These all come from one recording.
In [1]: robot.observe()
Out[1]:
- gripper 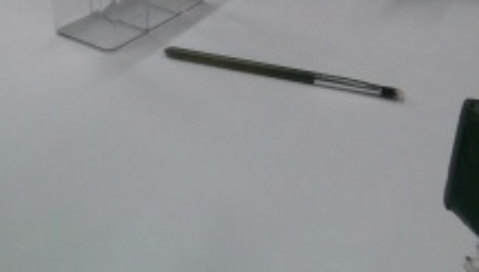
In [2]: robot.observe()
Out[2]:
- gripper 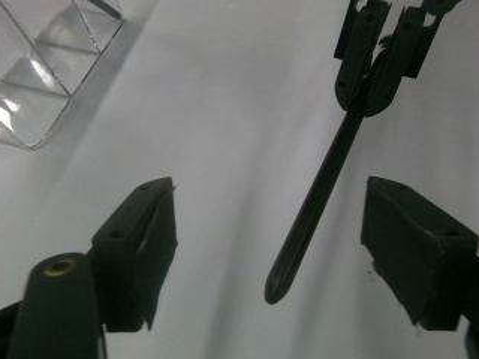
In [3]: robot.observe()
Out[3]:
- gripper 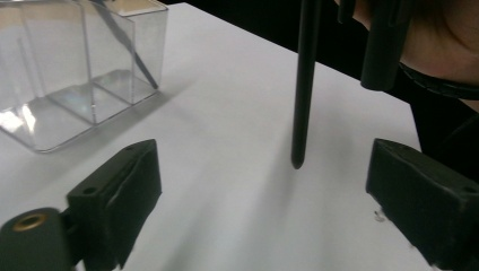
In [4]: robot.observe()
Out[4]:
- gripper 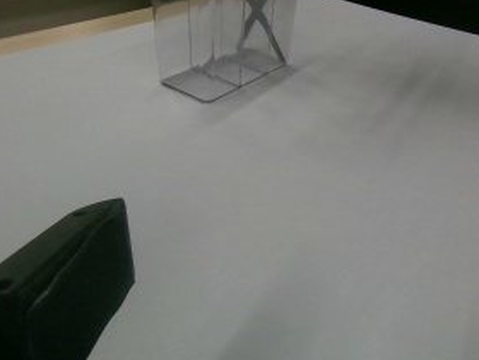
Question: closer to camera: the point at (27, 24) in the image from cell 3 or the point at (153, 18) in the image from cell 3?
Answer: the point at (27, 24) in the image from cell 3

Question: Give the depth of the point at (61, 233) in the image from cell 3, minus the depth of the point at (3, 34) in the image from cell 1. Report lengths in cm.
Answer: -27 centimeters

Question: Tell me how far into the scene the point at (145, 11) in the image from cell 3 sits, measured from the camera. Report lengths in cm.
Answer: roughly 21 centimeters

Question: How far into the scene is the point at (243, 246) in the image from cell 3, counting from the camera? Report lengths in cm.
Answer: roughly 16 centimeters

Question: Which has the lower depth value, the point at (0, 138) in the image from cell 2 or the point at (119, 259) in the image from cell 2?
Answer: the point at (119, 259) in the image from cell 2

